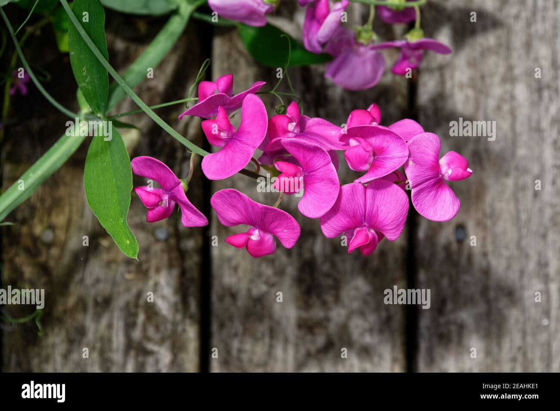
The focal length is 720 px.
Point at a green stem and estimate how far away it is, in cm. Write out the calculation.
Position in the image: (151, 55)
Opposite edges: (107, 110), (190, 9)
Size in pixels = sqrt((190 - 107)^2 + (110 - 9)^2) = 131 px
Physical size ≈ 5.8 cm
Depth = focal length * physical size / size in pixels = 720 * 5.8 / 131 = 31.9 cm
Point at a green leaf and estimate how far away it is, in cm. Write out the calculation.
Position in the image: (110, 188)
Opposite edges: (101, 137), (126, 255)
Size in pixels = sqrt((126 - 101)^2 + (255 - 137)^2) = 121 px
Physical size ≈ 4.4 cm
Depth = focal length * physical size / size in pixels = 720 * 4.4 / 121 = 26.2 cm
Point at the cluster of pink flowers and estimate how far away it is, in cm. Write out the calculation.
Position in the image: (311, 172)
Opposite edges: (134, 161), (465, 178)
Size in pixels = sqrt((465 - 134)^2 + (178 - 161)^2) = 331 px
Physical size ≈ 11.4 cm
Depth = focal length * physical size / size in pixels = 720 * 11.4 / 331 = 24.8 cm
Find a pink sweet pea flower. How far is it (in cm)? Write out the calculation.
Position in the image: (257, 220)
Opposite edges: (210, 200), (294, 244)
Size in pixels = sqrt((294 - 210)^2 + (244 - 200)^2) = 95 px
Physical size ≈ 3.3 cm
Depth = focal length * physical size / size in pixels = 720 * 3.3 / 95 = 25.0 cm
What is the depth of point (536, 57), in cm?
38.5
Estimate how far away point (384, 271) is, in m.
0.382
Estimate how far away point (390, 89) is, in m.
0.381
